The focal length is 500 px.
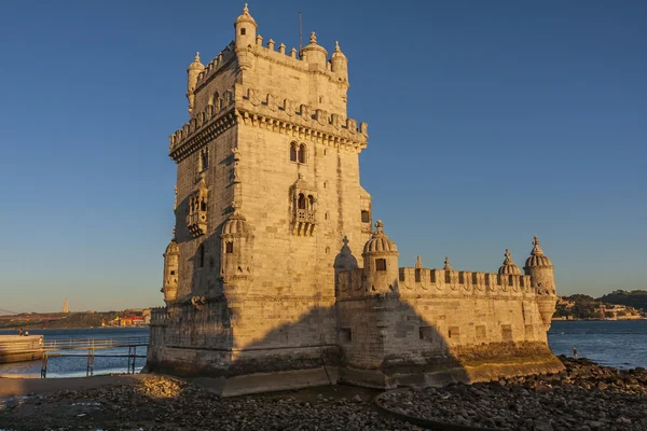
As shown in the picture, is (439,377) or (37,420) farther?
(439,377)

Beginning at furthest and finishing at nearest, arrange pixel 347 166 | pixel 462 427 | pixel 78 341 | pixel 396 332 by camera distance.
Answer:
pixel 78 341 → pixel 347 166 → pixel 396 332 → pixel 462 427

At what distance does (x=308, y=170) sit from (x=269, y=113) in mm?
4089

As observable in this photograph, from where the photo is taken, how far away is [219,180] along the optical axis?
28.4 meters

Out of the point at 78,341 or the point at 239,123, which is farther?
the point at 78,341

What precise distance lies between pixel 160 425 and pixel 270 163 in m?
14.6

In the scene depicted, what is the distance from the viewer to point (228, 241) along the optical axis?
25281mm

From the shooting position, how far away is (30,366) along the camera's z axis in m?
49.8

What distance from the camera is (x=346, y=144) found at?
3177cm

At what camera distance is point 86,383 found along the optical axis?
87.6 ft

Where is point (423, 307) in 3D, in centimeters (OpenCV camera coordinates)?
(555, 513, 2795)

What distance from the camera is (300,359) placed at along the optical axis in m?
26.8

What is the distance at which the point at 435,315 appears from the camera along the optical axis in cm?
2844

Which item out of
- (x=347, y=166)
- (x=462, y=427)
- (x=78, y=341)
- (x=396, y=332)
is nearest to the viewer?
(x=462, y=427)

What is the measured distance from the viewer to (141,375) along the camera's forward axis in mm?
29453

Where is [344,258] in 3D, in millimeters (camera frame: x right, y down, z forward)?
(1240, 2513, 29625)

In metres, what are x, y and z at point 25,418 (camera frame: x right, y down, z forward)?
(-11.65, 7.94, 19.62)

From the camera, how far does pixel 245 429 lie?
59.2 feet

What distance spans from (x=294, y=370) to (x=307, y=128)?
13716 millimetres

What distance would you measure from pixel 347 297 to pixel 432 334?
17.0 ft

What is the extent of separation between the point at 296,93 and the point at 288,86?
0.62 m

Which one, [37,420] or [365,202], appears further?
[365,202]

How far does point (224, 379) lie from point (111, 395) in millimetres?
5214
